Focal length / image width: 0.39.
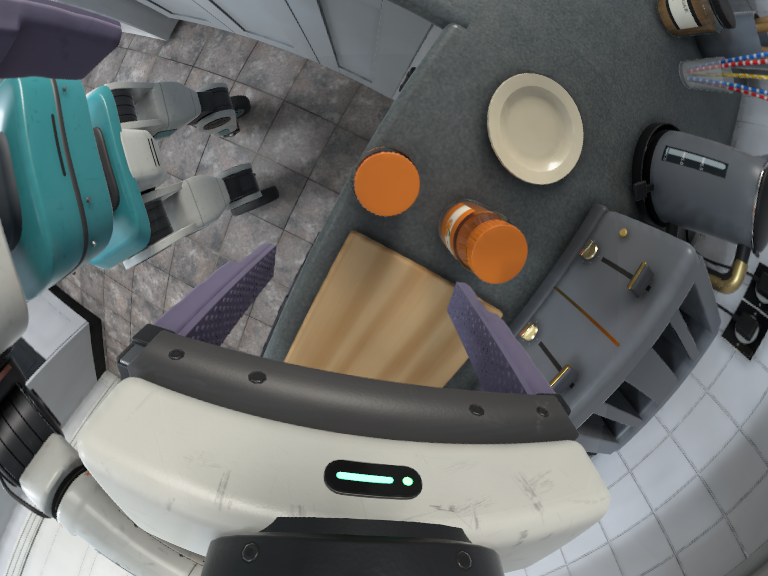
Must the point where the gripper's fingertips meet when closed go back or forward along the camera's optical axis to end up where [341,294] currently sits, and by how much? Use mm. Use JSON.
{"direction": "forward", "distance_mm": 158}

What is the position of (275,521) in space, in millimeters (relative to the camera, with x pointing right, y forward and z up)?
(-18, 36, -39)

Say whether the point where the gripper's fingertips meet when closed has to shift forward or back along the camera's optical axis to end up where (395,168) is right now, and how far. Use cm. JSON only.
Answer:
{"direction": "forward", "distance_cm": 2.9}

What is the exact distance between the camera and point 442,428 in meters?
0.066

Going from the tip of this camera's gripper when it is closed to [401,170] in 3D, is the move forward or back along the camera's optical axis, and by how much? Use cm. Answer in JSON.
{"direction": "forward", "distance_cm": 3.0}

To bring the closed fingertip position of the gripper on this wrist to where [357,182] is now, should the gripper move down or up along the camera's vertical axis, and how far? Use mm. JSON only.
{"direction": "up", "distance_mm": 82}

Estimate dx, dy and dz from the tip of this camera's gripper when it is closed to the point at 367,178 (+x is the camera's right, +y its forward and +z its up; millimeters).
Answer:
(0, 31, 85)

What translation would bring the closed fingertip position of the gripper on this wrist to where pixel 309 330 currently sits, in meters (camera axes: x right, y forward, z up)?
(-0.086, 0.178, -0.063)

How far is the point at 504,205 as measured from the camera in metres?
0.345

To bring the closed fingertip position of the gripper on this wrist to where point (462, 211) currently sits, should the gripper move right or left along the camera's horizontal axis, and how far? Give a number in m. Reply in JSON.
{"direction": "right", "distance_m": 0.095}

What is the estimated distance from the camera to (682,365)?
268 millimetres

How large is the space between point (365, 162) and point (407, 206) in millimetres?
53

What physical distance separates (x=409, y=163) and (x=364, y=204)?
0.052 m

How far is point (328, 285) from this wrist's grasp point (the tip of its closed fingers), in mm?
161

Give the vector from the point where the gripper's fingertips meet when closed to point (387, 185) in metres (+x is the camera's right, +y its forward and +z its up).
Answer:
(0.017, 0.035, 0.080)

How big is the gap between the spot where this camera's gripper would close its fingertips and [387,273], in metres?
0.151

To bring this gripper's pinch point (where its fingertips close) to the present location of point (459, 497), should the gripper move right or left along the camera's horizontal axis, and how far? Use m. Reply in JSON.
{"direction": "right", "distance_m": 0.028}

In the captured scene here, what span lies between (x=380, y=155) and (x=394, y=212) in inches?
2.01

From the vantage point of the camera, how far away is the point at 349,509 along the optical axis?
0.137 ft

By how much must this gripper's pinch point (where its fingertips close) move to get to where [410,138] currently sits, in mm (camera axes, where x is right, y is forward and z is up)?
(43, 97, 161)
